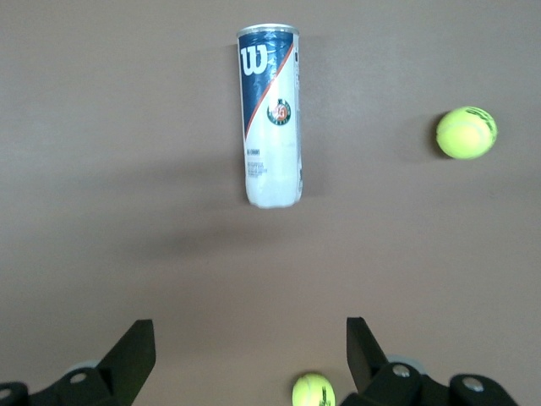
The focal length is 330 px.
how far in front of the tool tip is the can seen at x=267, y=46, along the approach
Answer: Approx. 21.9 cm.
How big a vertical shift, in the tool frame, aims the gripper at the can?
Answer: 20.9 cm up.
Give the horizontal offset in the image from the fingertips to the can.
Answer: 0.7 cm to the right.
